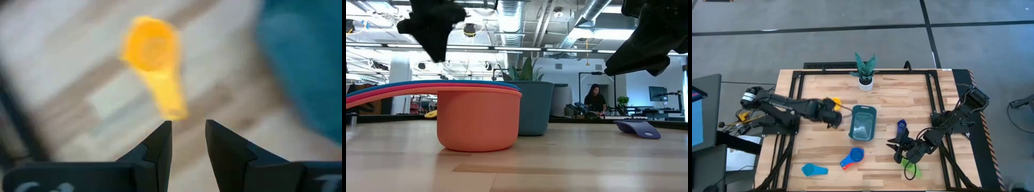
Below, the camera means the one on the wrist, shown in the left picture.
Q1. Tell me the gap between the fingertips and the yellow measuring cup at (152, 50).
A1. about 18 cm

